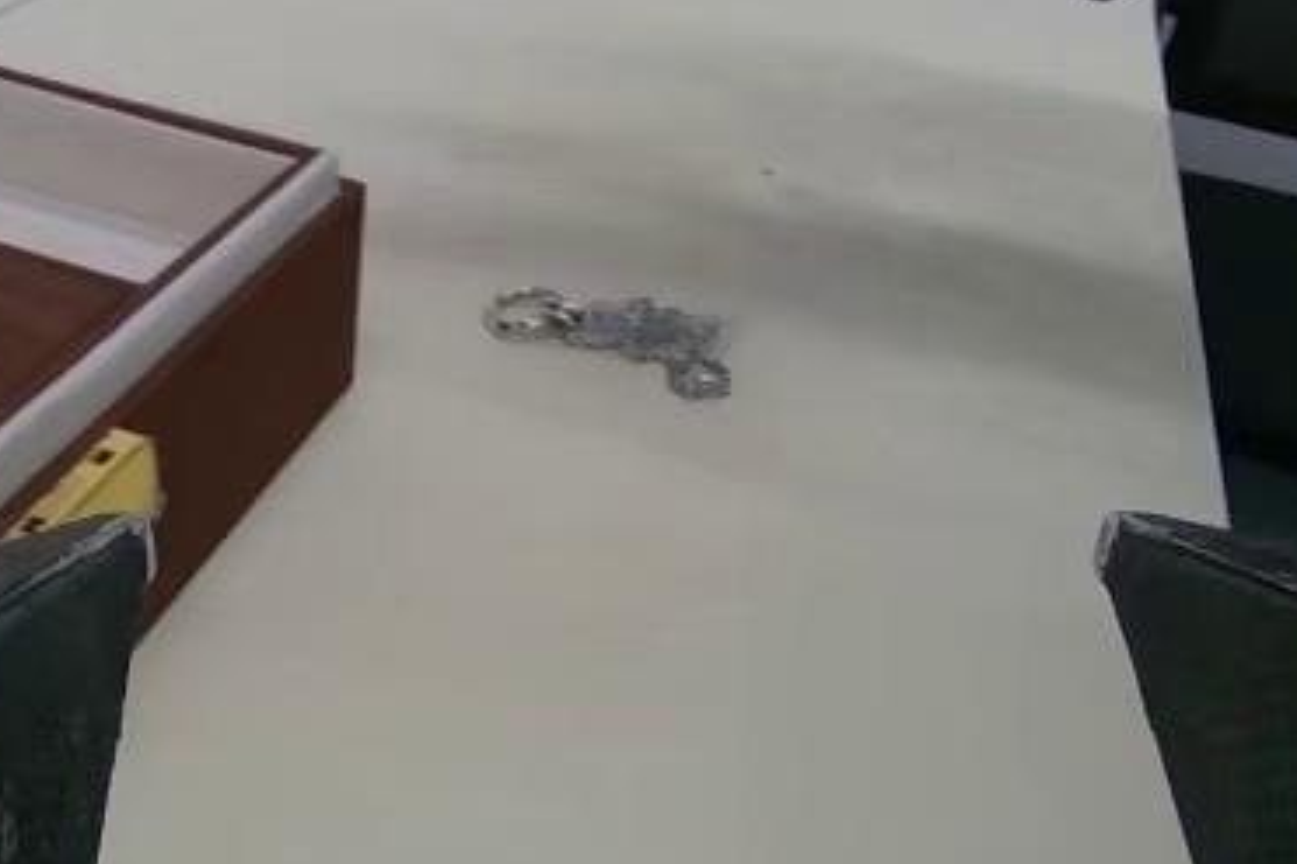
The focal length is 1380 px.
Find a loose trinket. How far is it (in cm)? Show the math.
Location: (603, 330)
Edge pixels: (493, 300), (729, 366)
Size in pixels = √((729 − 493)² + (366 − 300)²) = 245 px
Actual size ≈ 6.0 cm
Depth = focal length × actual size / size in pixels = 1380 × 6.0 / 245 = 33.8 cm
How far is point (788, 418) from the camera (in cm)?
31.5
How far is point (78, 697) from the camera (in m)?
0.086
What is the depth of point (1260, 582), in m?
0.082
